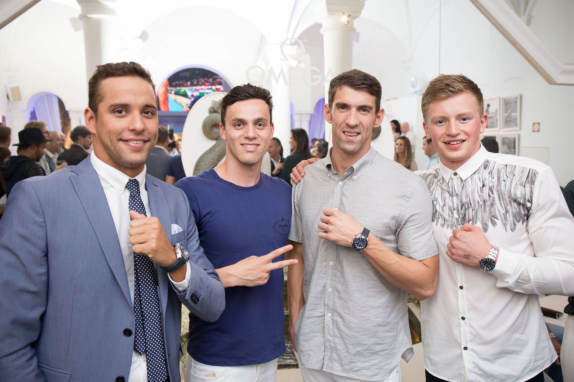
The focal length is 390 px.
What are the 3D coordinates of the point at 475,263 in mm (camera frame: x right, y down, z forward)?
(750, 287, 1541)

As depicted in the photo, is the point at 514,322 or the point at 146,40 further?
the point at 146,40

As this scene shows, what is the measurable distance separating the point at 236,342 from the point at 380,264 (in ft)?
2.23

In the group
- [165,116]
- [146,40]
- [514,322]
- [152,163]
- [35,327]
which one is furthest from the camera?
[165,116]

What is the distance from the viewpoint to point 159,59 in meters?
5.60

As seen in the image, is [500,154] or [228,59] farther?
[228,59]

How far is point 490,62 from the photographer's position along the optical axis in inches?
215

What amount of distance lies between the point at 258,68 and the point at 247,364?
4.47 meters

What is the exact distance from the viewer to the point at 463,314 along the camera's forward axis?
163cm

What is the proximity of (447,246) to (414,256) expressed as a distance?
15cm

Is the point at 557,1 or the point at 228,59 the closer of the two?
the point at 557,1

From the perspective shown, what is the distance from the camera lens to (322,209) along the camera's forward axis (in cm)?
177

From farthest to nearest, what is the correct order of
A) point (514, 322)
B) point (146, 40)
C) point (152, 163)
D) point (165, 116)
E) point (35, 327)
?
point (165, 116) > point (146, 40) > point (152, 163) > point (514, 322) > point (35, 327)

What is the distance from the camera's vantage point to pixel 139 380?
4.17 feet

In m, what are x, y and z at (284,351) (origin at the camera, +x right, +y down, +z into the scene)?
(-0.01, 0.75, 1.82)

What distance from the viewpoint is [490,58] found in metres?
5.43

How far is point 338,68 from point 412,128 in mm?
1443

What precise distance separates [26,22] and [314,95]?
136 inches

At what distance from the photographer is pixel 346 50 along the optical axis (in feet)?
17.4

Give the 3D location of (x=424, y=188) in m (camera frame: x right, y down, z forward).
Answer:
(0.60, -0.01, 1.68)

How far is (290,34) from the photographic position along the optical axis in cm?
520

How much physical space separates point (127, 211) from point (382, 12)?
5533mm

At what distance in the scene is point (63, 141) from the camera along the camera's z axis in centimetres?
459
